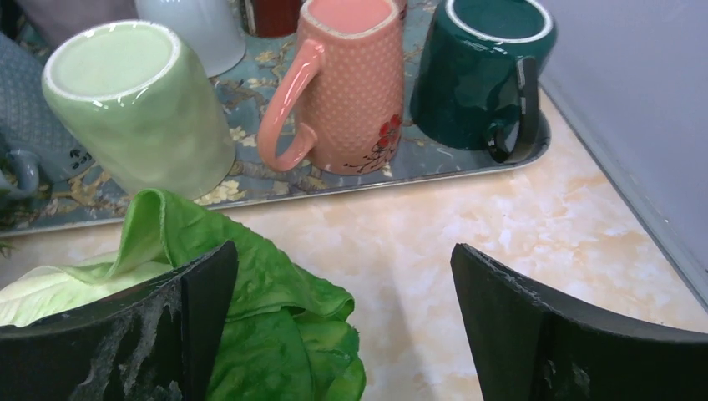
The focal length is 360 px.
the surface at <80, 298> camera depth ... 136 millimeters
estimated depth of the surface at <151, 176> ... 225 millimeters
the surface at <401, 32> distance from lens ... 208 millimeters
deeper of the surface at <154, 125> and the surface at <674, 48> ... The surface at <674, 48>
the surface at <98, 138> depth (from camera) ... 196 millimeters
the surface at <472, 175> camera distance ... 274 millimeters
